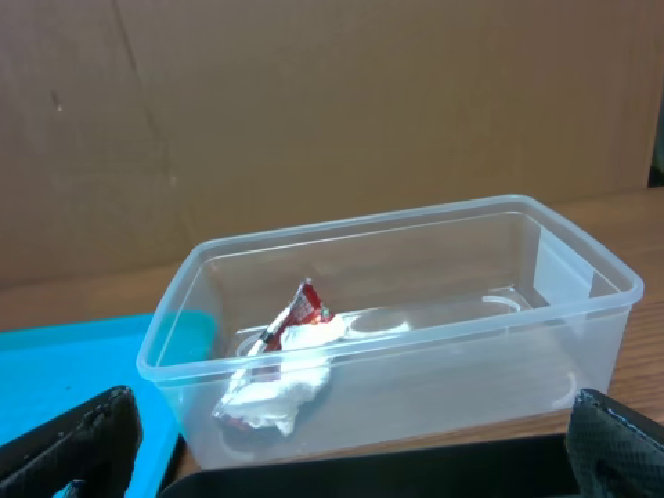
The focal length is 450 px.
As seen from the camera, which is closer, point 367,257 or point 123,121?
point 367,257

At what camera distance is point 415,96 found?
0.558 m

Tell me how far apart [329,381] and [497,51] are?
46.8cm

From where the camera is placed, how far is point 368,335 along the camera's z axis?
417 millimetres

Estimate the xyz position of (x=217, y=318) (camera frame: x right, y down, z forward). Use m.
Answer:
(-0.104, 0.064, 0.415)

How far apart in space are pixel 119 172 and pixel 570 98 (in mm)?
591

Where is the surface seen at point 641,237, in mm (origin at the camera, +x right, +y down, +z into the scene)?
(361, -14, 504)

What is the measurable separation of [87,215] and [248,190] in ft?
0.699

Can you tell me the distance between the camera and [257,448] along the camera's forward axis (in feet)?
0.985

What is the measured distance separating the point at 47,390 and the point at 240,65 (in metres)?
0.393

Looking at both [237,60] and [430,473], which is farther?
[237,60]

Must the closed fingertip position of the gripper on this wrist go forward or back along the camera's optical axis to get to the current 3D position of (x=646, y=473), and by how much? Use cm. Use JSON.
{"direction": "back", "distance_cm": 2.6}

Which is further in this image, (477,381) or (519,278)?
(519,278)

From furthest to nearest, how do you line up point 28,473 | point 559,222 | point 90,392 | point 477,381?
point 90,392 > point 559,222 > point 477,381 > point 28,473

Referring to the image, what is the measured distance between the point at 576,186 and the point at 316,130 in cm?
37.7

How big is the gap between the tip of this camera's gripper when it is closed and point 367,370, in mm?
177

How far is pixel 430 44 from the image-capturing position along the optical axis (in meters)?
0.533

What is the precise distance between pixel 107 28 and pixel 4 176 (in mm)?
231

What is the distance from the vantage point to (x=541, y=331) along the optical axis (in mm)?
263

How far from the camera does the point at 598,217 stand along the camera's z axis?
22.31 inches

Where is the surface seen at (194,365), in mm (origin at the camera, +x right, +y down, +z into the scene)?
(-78, 67, 259)

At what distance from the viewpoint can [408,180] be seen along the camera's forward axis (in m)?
0.606

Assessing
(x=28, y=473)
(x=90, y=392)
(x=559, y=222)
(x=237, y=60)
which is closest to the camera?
(x=28, y=473)

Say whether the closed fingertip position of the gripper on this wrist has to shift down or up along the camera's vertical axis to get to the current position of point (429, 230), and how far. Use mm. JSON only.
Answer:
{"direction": "up", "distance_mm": 52}

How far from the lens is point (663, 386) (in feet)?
1.008

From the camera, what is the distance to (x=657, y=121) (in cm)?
59.6

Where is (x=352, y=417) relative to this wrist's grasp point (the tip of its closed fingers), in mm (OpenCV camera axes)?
(9, 74, 195)
